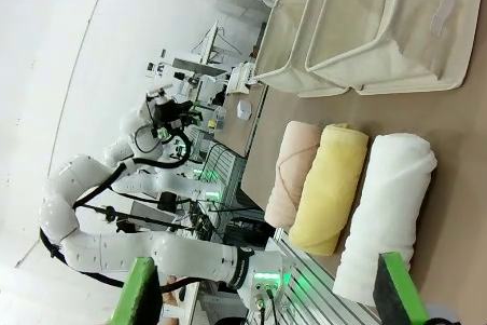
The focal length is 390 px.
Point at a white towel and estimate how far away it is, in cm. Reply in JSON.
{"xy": [402, 161], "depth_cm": 44.2}
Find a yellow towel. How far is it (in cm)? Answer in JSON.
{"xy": [331, 183], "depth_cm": 61.5}
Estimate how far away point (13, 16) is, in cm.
370.5
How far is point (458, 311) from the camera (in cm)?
37.6
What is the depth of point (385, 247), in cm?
43.6
